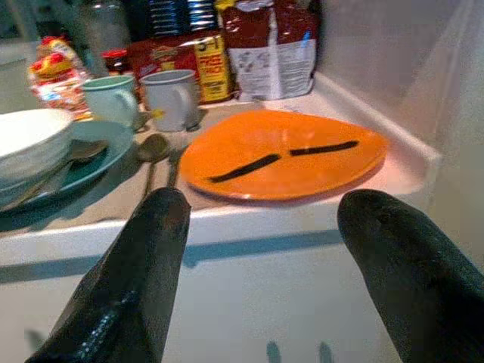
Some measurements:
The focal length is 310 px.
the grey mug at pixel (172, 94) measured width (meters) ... 0.07
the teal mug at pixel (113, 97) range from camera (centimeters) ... 44
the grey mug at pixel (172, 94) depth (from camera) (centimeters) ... 43
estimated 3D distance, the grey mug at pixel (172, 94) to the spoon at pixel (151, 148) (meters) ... 0.09
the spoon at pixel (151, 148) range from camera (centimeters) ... 39
